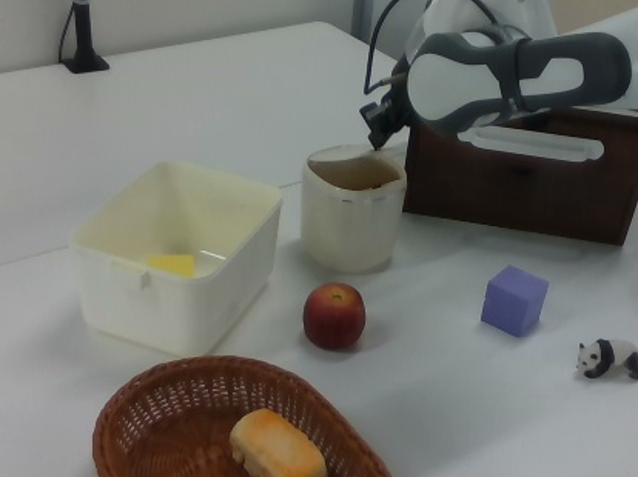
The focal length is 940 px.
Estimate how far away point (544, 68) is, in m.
0.824
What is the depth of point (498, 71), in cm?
86.2
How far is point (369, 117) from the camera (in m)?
1.147
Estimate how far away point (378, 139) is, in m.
1.232
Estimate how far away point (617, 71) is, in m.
0.783
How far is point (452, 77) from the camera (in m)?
0.901
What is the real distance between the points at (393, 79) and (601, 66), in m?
0.376
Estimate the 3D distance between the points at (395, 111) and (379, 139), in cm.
8.6
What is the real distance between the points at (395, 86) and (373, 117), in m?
0.048
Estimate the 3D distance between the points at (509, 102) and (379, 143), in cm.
38.9
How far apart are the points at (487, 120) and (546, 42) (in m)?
0.135
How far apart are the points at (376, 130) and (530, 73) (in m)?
0.364
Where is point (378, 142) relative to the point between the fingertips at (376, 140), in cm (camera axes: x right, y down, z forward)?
0.2, 0.4, -1.5
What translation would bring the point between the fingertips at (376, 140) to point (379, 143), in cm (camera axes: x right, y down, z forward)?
0.4, 0.6, -1.5
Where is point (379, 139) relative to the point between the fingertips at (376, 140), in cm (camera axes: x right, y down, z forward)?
0.3, 0.0, -1.9
